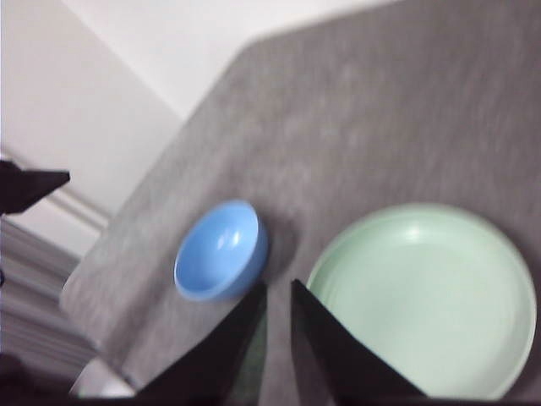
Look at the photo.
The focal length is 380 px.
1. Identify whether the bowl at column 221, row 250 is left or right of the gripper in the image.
left
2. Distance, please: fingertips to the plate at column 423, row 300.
26.3 centimetres
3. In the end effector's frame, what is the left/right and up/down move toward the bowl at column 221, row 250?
left: 7.8 centimetres, then down: 18.7 centimetres
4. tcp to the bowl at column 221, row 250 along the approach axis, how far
37.2 centimetres
